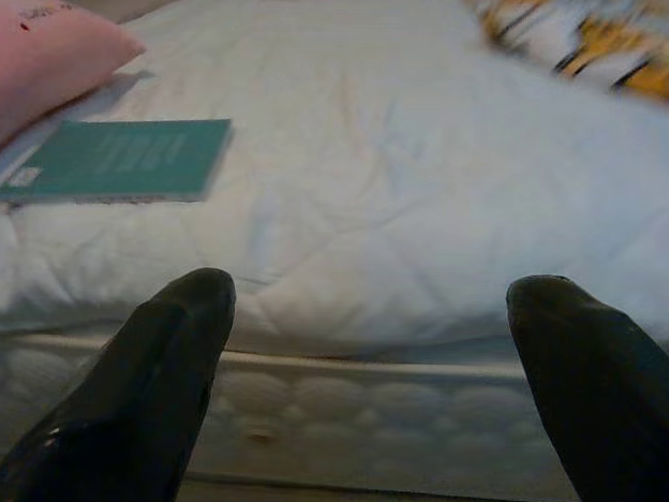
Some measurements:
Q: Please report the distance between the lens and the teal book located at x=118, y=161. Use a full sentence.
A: The photo places the teal book located at x=118, y=161 at a depth of 18.5 inches.
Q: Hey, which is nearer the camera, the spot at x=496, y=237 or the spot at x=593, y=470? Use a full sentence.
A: Comparing how far the spot at x=496, y=237 and the spot at x=593, y=470 are from the camera, the nearer is the spot at x=593, y=470.
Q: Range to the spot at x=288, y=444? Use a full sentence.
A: Looking through the camera, the spot at x=288, y=444 is about 18.3 inches away.
